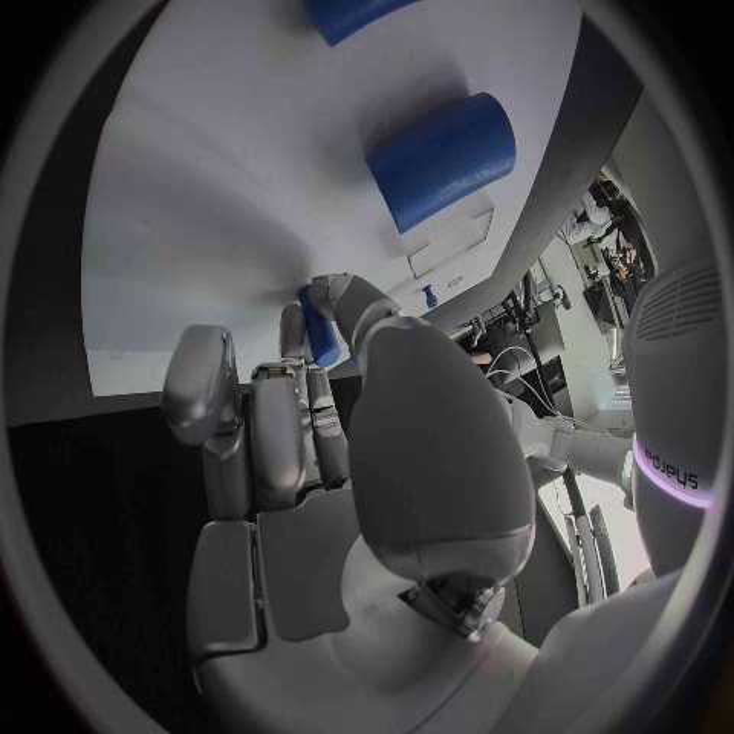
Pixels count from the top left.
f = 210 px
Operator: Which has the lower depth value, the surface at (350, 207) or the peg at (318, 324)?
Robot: The surface at (350, 207).
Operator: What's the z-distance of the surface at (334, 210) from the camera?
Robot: 9.4 cm.
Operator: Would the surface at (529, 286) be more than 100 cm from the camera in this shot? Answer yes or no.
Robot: No.
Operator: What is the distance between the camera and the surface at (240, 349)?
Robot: 17.2 cm.
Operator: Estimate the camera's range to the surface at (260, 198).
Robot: 6.9 cm.
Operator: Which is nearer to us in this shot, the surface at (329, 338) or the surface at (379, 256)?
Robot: The surface at (329, 338).
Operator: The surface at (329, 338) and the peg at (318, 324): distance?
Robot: 1.0 cm.
